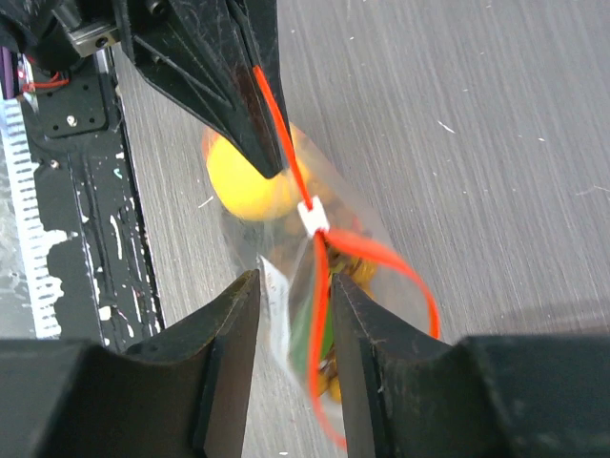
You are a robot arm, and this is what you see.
Query: For this image, is the point at (476, 55) less than 8.3 inches away from the camera? Reply YES or NO.
Result: NO
Query: For this image, is the point at (354, 34) less than 30 inches away from the camera? Reply YES or NO.
Result: YES
Query: For this image, is the point at (80, 189) less than 9 inches away from the camera? Reply YES or NO.
Result: NO
Query: For this image, is the point at (65, 131) less than 6.7 inches away from the camera? Reply YES or NO.
Result: NO
Query: For this image, is the point at (156, 184) less than 9 inches away from the camera? Reply YES or NO.
Result: NO
Query: For this image, is the point at (135, 425) less than 0.9 inches away from the camera? Reply YES or NO.
Result: NO
Query: Estimate how far from the lens the point at (520, 245) is. A rough figure will do. Spell it out.
Result: Eighteen inches
